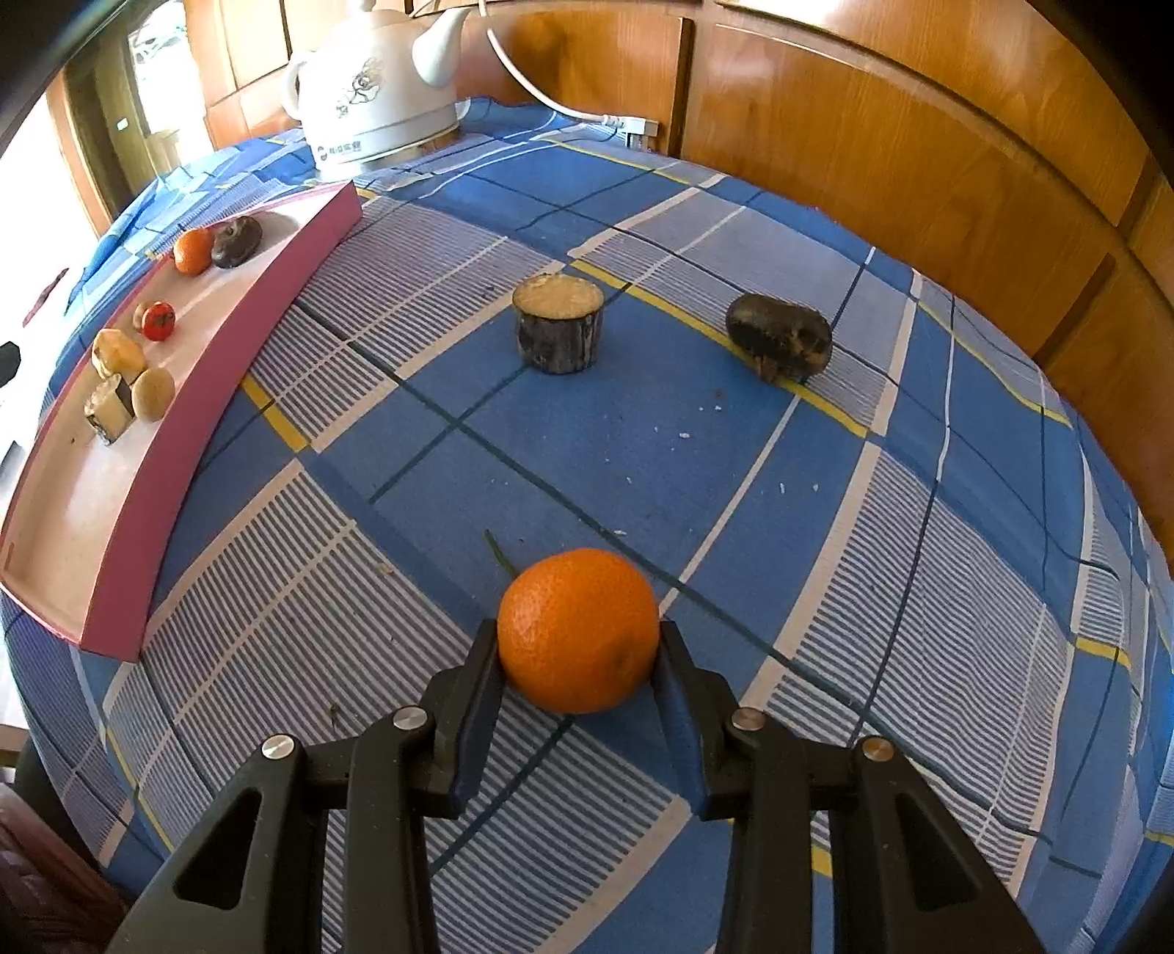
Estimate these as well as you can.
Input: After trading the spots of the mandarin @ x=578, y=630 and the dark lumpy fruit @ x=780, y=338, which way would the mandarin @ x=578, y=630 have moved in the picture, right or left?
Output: right
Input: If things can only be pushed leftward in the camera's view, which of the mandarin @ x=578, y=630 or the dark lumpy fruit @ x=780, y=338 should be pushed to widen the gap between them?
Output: the mandarin
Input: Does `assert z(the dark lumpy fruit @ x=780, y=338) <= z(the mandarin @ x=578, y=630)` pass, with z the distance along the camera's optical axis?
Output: no
